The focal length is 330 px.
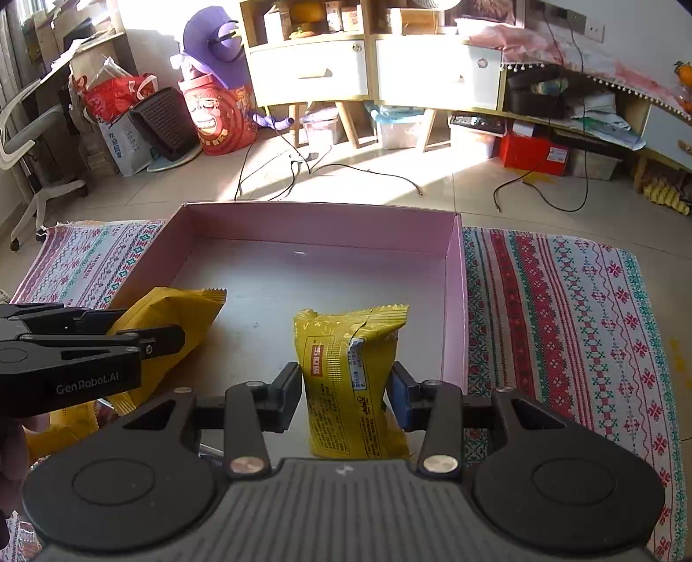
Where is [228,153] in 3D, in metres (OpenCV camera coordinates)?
(-0.468, -0.514, 1.182)

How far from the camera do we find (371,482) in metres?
0.050

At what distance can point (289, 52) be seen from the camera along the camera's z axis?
0.816 m

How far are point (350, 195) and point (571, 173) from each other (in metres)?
0.788

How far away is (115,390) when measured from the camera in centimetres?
11.2

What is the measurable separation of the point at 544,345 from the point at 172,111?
4.926 feet

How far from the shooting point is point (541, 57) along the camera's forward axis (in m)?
0.642

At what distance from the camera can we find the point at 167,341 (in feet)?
0.548

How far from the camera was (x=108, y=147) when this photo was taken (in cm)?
112.7

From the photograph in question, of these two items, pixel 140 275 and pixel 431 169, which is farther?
pixel 431 169

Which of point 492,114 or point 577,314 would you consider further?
point 492,114

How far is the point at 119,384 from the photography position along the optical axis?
11.5 centimetres

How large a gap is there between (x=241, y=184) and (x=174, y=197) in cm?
27.3

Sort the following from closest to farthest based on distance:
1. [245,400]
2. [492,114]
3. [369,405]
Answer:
[245,400] < [369,405] < [492,114]

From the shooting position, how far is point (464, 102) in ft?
2.755

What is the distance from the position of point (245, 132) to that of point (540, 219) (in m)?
1.088

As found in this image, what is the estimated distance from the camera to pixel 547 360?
0.646ft

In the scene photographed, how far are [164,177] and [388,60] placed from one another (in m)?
0.963

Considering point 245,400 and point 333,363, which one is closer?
point 245,400

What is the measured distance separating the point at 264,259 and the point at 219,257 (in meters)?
0.047

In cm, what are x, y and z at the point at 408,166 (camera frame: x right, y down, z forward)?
(19.8, -36.5, 98.6)

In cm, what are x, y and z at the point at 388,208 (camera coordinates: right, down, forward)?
(3.3, -5.6, 24.9)

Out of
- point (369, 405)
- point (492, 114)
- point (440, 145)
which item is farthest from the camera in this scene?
point (440, 145)
